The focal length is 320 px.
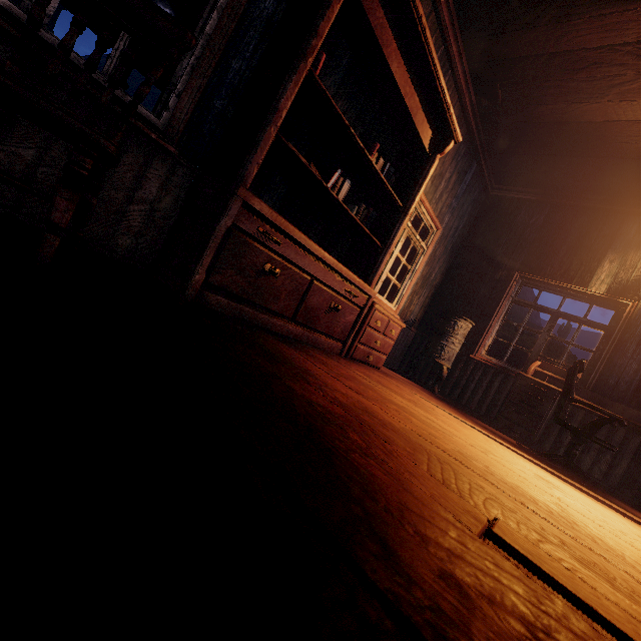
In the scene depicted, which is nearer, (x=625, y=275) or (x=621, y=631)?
(x=621, y=631)

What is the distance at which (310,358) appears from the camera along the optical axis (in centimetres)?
227

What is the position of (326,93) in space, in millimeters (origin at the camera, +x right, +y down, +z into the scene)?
(40, -1644, 2322)

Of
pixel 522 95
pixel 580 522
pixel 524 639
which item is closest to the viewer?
pixel 524 639

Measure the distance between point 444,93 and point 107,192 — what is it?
296 centimetres

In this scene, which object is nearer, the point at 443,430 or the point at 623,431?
the point at 443,430

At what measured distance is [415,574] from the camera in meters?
0.53

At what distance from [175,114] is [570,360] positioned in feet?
74.8

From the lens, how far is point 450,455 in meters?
1.50

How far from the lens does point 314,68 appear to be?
96.8 inches

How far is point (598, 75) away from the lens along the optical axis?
345 cm

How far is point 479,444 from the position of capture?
2.29 metres

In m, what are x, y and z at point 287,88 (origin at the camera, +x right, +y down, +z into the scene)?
(-0.21, -1.47, 2.03)

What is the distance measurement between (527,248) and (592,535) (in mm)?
5214

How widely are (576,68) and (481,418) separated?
457 centimetres

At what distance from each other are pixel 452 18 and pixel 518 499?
15.4 ft

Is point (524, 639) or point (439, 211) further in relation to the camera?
point (439, 211)

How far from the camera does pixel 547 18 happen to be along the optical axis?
3189 mm

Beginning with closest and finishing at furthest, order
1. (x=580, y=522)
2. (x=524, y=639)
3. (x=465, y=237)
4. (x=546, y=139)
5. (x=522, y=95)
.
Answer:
(x=524, y=639) → (x=580, y=522) → (x=522, y=95) → (x=546, y=139) → (x=465, y=237)

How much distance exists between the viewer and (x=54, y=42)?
1.64 meters

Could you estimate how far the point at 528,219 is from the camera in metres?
5.61

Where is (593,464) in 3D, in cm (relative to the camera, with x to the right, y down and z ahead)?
(365, 192, 428)

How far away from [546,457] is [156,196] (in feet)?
14.8
